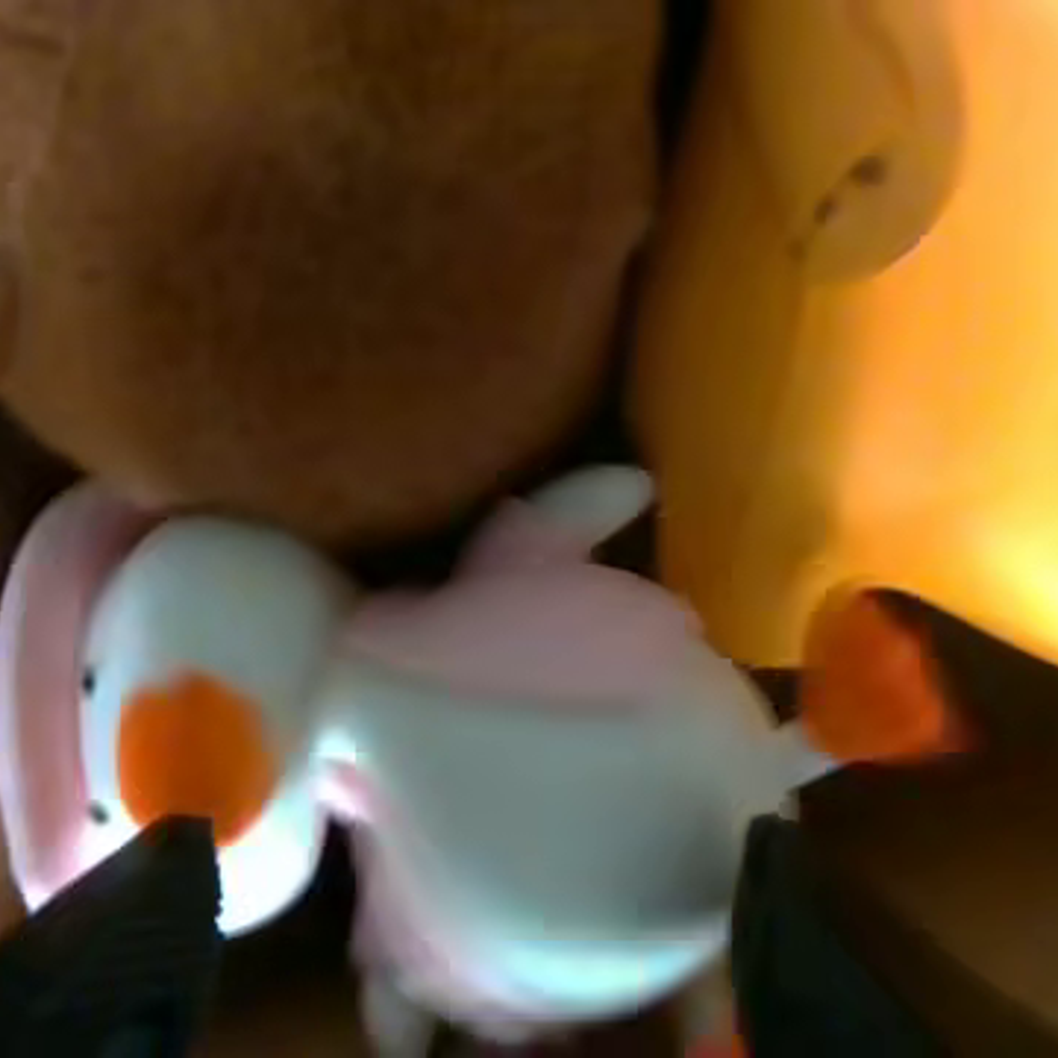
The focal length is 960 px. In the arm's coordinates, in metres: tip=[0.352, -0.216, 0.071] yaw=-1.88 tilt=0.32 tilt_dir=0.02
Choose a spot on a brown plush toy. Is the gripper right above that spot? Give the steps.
Brown plush toy: at (277, 239)
Spot straight below the gripper: (448, 855)
Offset right in the picture: about -0.016 m
Offset up in the picture: about 0.061 m
Picture right, in the arm's axes = (cos(yaw), sin(yaw)) = (cos(-1.88), sin(-1.88)) = (-0.304, -0.953)
Picture up, in the arm's axes = (-sin(yaw), cos(yaw)) = (0.953, -0.304)
Move = offset right * picture right + offset up * picture up = -0.016 * (-0.304, -0.953) + 0.061 * (0.953, -0.304) = (0.063, -0.003) m
Goal = tip + move = (0.352, -0.216) + (0.063, -0.003) = (0.415, -0.219) m
Length of the move = sqrt(0.063^2 + (-0.003)^2) = 0.063 m
Lined up (within 0.02 m)? 0.063 >= 0.02, so no
